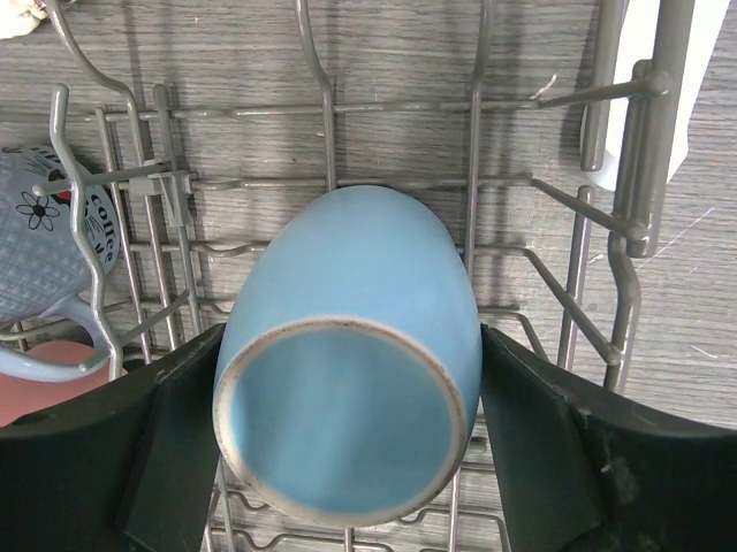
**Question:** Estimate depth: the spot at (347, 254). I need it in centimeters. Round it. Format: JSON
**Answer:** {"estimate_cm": 11}

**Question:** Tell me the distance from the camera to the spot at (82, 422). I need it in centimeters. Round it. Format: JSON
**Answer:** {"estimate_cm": 7}

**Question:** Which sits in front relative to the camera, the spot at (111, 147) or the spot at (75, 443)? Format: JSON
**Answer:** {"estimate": "spot at (75, 443)"}

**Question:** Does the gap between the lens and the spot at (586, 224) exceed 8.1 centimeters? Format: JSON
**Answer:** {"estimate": true}

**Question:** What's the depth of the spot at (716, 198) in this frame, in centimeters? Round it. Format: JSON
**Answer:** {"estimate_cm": 17}

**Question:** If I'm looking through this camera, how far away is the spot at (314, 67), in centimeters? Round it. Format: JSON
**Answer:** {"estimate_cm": 17}

